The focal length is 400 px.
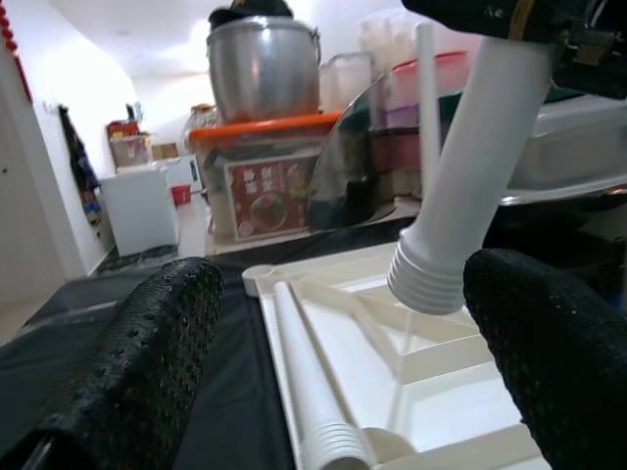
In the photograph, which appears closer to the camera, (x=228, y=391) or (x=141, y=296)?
(x=141, y=296)

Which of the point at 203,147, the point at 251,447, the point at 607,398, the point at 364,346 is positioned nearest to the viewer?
the point at 607,398

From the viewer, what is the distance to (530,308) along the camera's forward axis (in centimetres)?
7.5

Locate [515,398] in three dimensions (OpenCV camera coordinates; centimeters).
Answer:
(4.1, 3.4, 8.3)

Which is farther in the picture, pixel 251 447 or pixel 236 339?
pixel 236 339

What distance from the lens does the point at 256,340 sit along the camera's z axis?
1.415ft

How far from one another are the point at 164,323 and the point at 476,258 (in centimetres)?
7.4

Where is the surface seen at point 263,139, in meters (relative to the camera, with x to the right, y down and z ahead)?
(-0.116, -0.200, 0.841)

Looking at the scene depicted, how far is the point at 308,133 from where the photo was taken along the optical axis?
85.7 cm

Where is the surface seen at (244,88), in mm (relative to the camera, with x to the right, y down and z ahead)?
(-159, -314, 856)

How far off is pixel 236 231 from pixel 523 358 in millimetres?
793

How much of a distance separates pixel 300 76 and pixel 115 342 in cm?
89.0

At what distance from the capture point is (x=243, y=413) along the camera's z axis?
0.328 metres

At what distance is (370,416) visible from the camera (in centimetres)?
29.5

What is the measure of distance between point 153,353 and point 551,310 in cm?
6.8

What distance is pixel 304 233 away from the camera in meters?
0.855

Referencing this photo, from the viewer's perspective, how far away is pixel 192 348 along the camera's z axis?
7.8cm

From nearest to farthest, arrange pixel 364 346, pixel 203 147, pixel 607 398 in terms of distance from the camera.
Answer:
1. pixel 607 398
2. pixel 364 346
3. pixel 203 147

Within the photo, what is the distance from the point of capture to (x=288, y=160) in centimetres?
84.7

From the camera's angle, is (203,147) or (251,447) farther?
(203,147)

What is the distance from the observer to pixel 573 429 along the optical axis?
6.6cm

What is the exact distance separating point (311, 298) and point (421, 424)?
0.764 ft

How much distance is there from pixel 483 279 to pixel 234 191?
774mm
